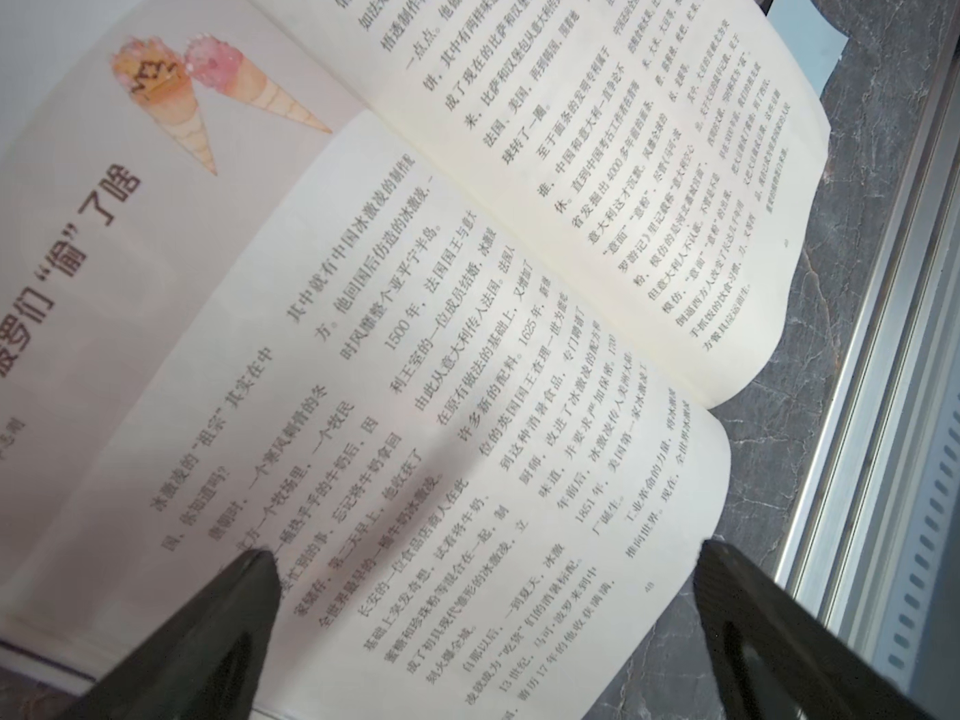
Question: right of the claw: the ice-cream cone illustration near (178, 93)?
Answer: No.

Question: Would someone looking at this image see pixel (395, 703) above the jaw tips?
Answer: No.

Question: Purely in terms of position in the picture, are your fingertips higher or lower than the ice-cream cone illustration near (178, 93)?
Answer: In the picture, the fingertips appear lower than the ice-cream cone illustration near (178, 93).

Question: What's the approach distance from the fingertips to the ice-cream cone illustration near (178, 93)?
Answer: Roughly 6.1 cm ahead of the tips.

